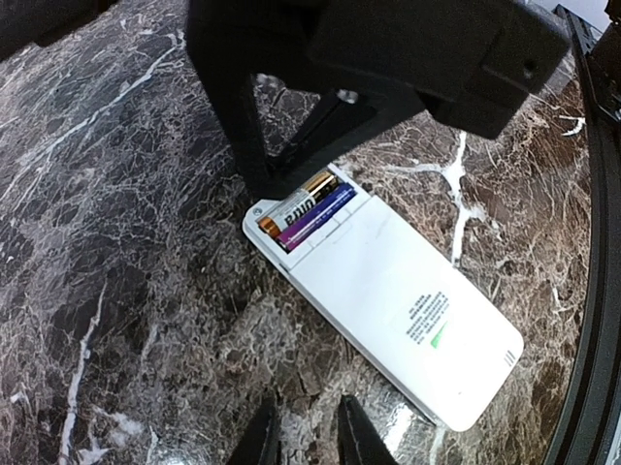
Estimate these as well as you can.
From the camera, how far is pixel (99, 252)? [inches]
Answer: It's roughly 5.9 inches from the lens.
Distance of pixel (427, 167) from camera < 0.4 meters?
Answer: yep
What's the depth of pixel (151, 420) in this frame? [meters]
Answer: 0.120 meters or so.
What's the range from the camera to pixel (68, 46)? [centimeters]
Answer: It's about 22.8 centimeters away.
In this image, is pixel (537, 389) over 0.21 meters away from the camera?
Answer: nope
